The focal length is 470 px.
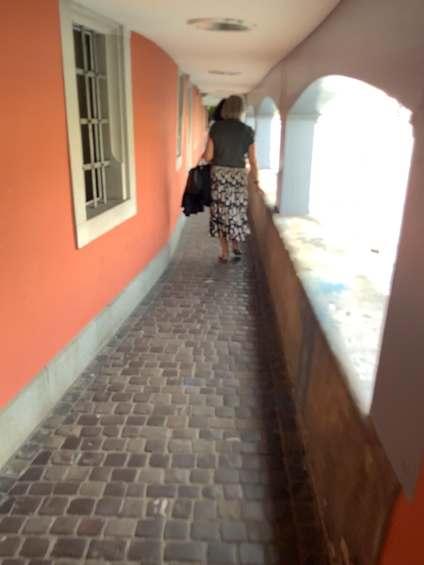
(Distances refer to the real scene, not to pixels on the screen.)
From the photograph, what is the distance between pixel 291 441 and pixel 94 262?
155 centimetres

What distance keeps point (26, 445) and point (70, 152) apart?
146cm

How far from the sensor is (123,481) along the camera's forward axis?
1.96 meters

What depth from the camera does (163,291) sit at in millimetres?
4047

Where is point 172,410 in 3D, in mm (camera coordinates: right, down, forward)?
(-203, 702, 2434)

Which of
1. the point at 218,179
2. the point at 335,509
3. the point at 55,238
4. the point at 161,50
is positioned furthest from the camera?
the point at 218,179

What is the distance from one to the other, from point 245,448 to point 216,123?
3227 millimetres

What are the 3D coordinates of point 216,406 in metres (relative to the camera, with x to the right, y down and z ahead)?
(0.03, 0.69, 2.48)

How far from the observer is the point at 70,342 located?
2580 millimetres

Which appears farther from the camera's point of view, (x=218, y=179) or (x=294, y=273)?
(x=218, y=179)

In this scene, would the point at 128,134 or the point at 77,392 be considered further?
the point at 128,134

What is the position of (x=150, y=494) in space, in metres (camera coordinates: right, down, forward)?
(-0.25, 0.89, 1.90)

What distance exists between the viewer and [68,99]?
252cm

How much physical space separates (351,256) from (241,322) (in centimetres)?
95

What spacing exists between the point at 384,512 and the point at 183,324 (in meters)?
2.32

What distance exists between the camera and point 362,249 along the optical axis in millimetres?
3143

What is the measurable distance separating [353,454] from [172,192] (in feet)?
11.5

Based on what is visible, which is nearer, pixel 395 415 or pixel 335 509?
pixel 395 415

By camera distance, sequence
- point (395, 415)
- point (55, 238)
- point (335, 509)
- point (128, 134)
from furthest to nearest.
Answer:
1. point (128, 134)
2. point (55, 238)
3. point (335, 509)
4. point (395, 415)

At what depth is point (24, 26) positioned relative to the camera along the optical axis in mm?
1881

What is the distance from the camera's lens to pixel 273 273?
329cm

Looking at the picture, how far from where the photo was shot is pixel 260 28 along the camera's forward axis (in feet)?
9.27

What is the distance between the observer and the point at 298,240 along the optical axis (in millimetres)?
3412
